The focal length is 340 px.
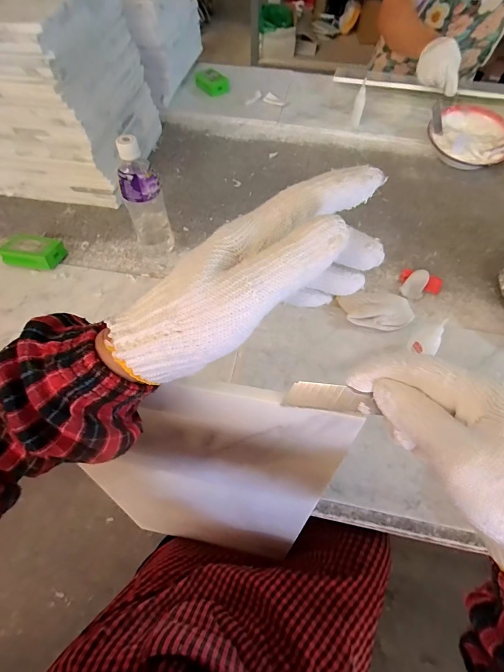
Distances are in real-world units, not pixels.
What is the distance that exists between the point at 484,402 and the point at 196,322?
0.544 ft

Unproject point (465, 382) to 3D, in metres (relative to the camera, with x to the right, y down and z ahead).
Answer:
(0.125, 0.027, 0.196)

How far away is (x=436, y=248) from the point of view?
0.675 m

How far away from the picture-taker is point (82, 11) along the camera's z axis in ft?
1.846

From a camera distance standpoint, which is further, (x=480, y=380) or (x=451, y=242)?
(x=451, y=242)

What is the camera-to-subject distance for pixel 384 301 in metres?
0.539

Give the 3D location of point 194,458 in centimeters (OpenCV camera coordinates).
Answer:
(-5.9, 12.6, 34.3)

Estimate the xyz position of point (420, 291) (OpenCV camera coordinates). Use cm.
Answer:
(30.1, -8.0, 59.8)

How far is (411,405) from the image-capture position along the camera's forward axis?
0.205 metres

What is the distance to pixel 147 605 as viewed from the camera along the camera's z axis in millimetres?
455

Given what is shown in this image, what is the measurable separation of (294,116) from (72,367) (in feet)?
3.150

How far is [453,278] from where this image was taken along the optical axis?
629mm

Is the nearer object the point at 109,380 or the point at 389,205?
the point at 109,380

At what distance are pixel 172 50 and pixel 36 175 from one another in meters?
0.482

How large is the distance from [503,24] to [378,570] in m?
1.398

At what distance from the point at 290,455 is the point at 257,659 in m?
0.350

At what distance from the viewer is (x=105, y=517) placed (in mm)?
1114

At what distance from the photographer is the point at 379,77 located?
3.781ft

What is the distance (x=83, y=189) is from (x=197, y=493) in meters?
0.646

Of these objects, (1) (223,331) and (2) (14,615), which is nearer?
(1) (223,331)

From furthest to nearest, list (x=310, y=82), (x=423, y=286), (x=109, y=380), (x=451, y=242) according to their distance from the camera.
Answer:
(x=310, y=82), (x=451, y=242), (x=423, y=286), (x=109, y=380)

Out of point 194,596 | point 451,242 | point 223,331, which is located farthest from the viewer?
point 451,242

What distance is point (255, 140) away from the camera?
0.847 meters
